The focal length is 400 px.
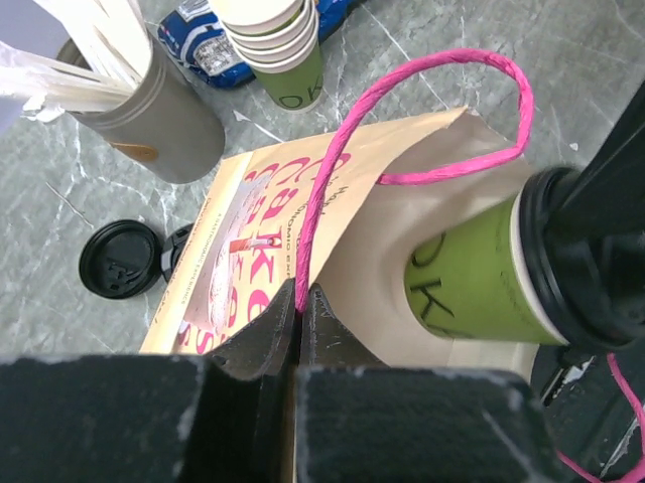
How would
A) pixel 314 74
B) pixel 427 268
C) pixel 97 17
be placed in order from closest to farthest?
pixel 427 268 → pixel 97 17 → pixel 314 74

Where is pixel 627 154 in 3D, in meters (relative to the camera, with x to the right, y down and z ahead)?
(0.108, -0.032, 0.137)

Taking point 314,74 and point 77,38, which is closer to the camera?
point 77,38

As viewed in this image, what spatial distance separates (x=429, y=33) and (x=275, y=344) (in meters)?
0.504

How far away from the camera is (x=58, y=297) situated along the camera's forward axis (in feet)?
1.568

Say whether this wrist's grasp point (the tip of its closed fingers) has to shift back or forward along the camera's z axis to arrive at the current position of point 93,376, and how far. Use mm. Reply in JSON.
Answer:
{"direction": "back", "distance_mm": 116}

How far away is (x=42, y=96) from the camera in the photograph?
288mm

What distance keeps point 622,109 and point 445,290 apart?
1.206ft

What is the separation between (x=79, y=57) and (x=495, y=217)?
1.332 ft

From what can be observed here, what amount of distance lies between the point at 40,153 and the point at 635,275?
651 millimetres

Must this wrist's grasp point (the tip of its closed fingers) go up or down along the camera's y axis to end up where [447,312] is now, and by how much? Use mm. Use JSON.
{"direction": "down", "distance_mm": 21}

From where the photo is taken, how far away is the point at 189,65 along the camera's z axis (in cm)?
49.4

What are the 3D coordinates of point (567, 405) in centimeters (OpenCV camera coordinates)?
(23.0, 15.0, 36.3)

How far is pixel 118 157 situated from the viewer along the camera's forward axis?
512 mm

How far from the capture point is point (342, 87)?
1.582ft

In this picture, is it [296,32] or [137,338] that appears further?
[137,338]

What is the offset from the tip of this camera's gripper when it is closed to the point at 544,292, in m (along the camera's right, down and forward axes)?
(0.096, 0.002, 0.009)

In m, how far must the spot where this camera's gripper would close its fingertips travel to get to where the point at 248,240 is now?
0.058

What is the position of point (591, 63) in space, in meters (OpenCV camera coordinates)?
(0.302, -0.202, 0.437)

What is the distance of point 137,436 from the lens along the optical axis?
0.099 feet

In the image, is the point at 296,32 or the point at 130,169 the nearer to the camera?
the point at 296,32

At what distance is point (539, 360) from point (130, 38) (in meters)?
0.485

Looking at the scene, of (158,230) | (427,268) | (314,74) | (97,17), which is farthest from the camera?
(158,230)

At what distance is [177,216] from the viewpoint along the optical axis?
1.565ft

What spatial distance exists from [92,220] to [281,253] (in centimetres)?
42.7

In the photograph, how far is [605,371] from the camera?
14.30 inches

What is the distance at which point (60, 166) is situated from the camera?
0.525m
